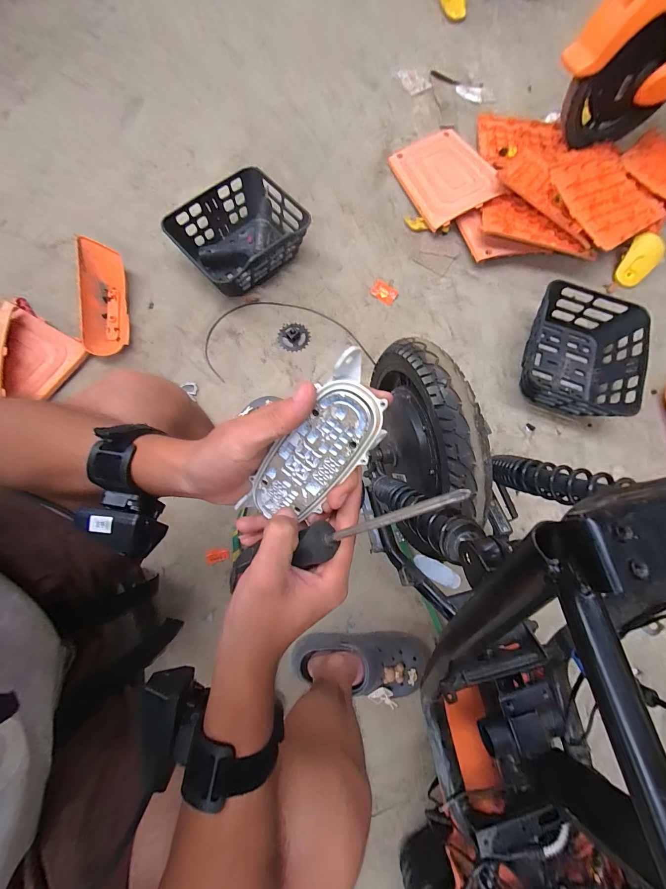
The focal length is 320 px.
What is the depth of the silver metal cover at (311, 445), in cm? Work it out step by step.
Edges: (357, 346), (238, 509)
True size ~ 13.7 cm
Size in the image = sqrt((357 - 238)**2 + (509 - 346)**2) = 202 px
Depth = focal length * true size / size in the image = 320 * 13.7 / 202 = 21.7 cm
